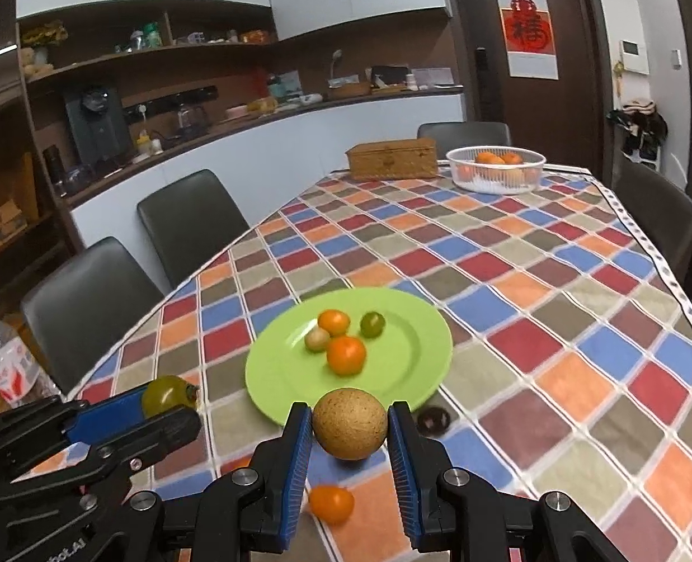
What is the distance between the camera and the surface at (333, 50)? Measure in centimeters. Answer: 188.8 centimeters
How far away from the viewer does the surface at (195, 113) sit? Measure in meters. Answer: 1.481 meters
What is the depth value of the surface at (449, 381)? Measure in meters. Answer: 0.306 meters
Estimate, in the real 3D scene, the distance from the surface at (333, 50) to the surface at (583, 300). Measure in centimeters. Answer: 219.6 centimeters
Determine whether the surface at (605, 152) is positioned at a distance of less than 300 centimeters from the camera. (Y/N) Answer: Y
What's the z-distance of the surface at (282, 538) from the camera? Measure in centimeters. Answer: 5.8 centimeters
